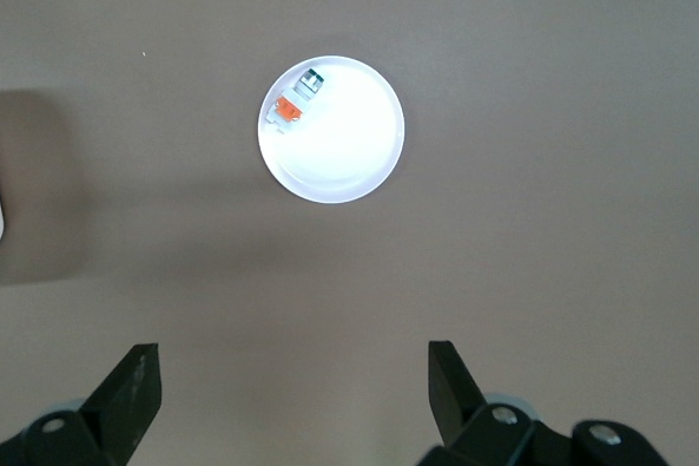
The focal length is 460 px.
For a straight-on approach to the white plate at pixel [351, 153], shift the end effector 5.0 cm right and 4.9 cm up.
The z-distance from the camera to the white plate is 59.3 cm.
